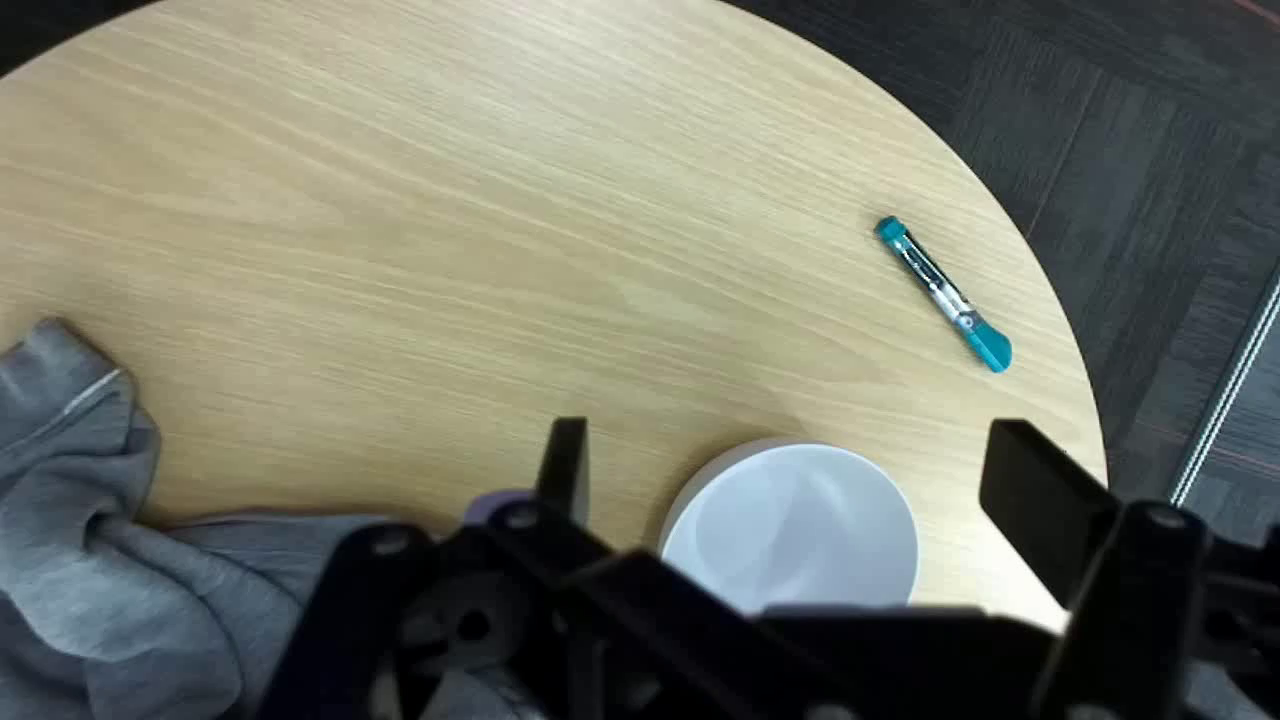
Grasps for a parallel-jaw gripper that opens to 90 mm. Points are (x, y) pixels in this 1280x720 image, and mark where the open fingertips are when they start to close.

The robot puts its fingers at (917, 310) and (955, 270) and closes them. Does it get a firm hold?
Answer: Yes

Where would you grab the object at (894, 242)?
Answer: [[920, 314], [958, 274]]

